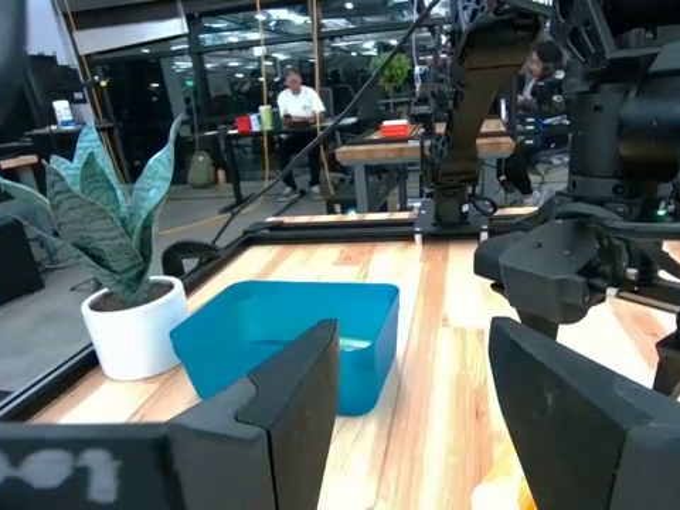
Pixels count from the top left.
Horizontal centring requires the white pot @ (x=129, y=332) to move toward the right.
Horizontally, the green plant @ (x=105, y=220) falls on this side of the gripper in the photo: left
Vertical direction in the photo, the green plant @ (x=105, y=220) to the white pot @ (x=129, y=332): down.
